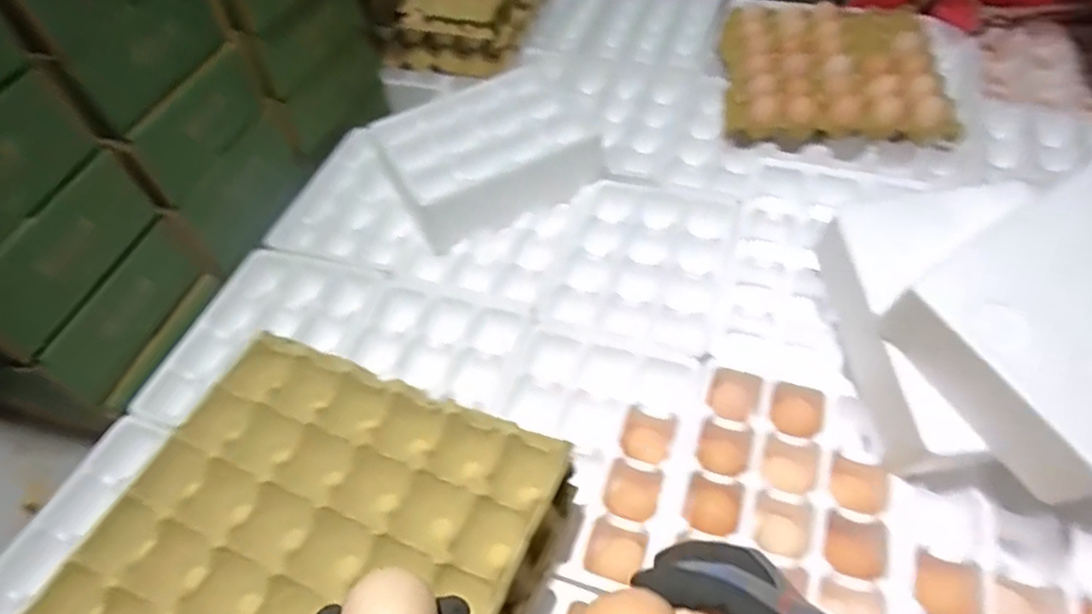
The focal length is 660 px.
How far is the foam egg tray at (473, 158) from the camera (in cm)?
84.1
